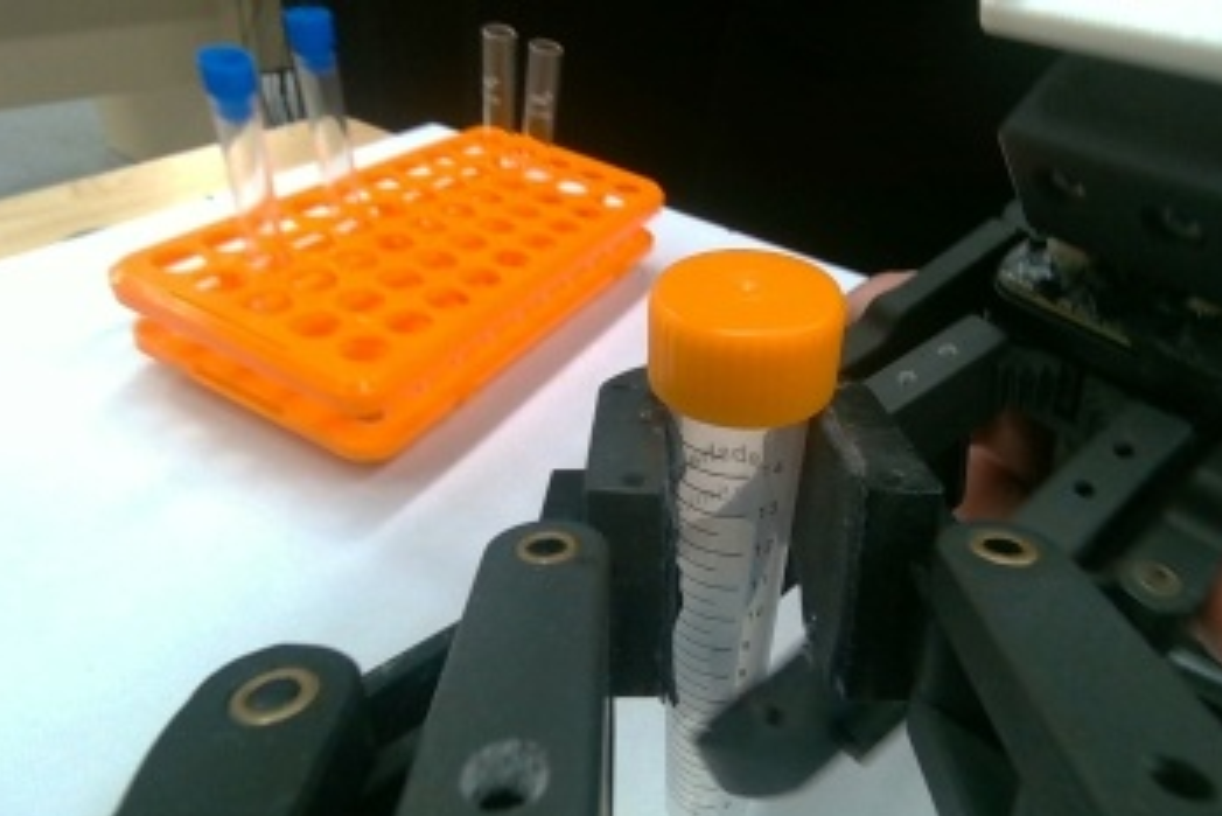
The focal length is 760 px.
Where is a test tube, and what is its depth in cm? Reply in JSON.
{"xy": [225, 64], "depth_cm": 24.1}
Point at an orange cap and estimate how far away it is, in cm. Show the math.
Position in the image: (747, 306)
Opposite edges: (649, 337), (842, 337)
Apparent span = 842 - 649 = 193 px
Actual span: about 2.2 cm
Distance = focal length * actual span / apparent span = 760 * 2.2 / 193 = 8.7 cm
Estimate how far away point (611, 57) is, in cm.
111.7
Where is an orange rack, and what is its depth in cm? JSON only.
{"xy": [348, 330], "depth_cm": 26.8}
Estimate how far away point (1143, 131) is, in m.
0.106
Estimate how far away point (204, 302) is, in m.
0.266
